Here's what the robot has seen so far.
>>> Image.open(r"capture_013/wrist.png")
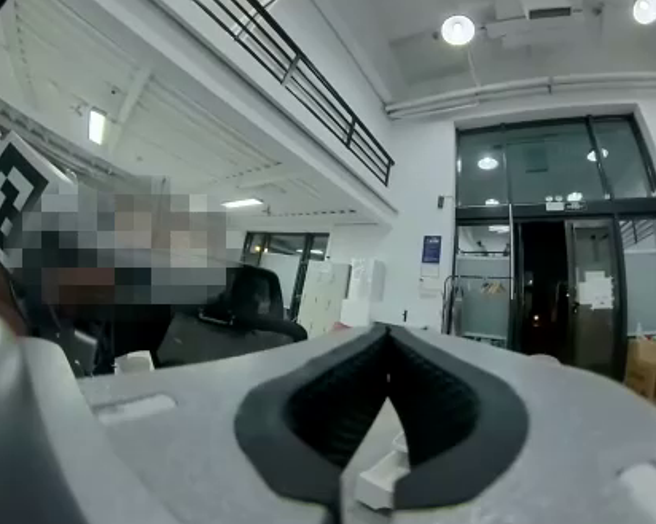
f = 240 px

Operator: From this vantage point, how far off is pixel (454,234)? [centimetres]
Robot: Around 367 centimetres
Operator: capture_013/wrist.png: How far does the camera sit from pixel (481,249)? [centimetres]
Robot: Around 343 centimetres
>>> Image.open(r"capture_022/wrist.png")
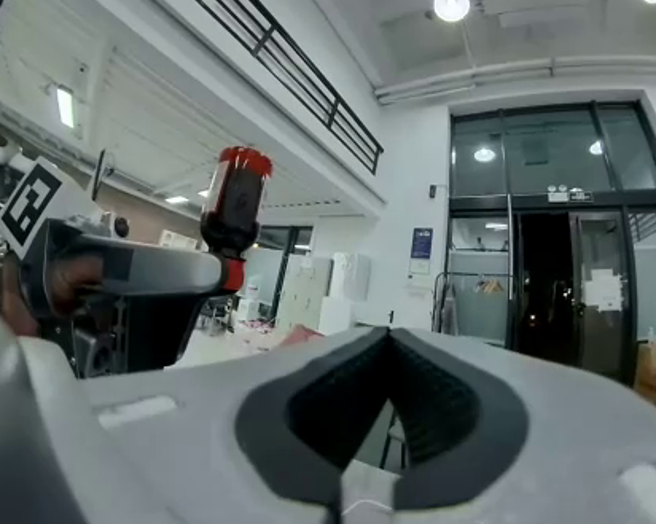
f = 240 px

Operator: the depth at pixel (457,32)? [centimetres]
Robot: Around 273 centimetres
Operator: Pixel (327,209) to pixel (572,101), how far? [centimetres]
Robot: Around 500 centimetres
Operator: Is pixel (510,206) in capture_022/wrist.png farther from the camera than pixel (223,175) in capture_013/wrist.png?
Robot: Nope
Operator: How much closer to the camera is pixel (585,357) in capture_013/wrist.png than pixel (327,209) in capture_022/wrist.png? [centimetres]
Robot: 230 centimetres
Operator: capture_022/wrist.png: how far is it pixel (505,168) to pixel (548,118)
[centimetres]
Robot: Around 134 centimetres
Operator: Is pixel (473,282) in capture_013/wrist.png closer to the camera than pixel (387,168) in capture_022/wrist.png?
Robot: Yep
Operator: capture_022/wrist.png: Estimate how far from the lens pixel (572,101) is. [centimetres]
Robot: Around 210 centimetres
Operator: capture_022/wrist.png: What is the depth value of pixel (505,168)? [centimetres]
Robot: Around 291 centimetres
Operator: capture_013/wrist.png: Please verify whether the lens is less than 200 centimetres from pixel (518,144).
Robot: Nope
